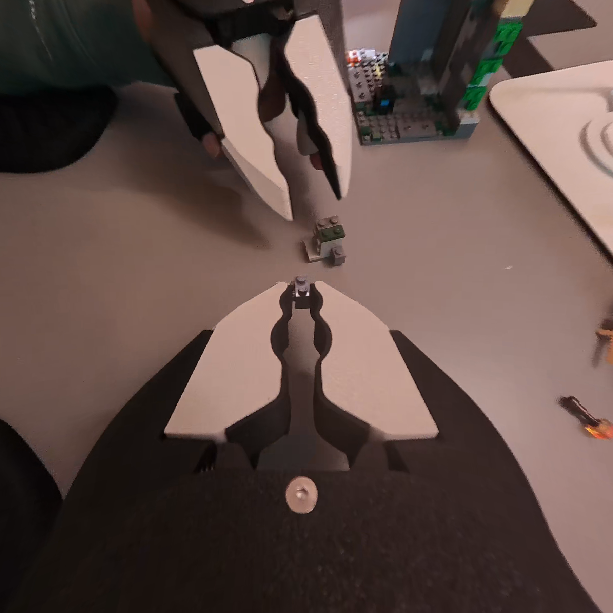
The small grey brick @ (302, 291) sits 14.1 centimeters from the camera.
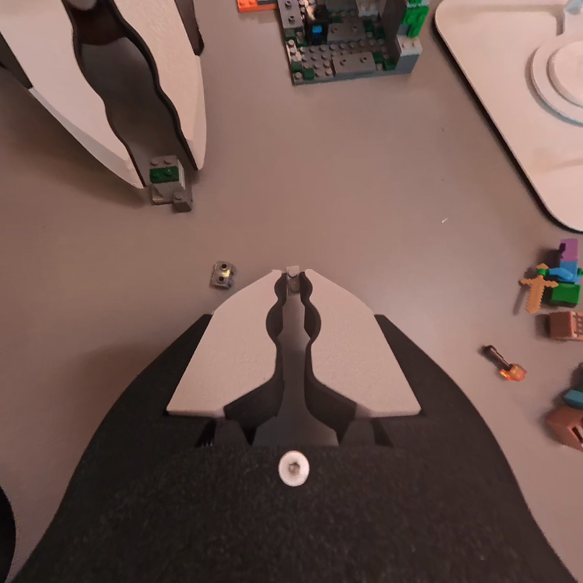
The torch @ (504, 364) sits 15.4 centimeters from the camera.
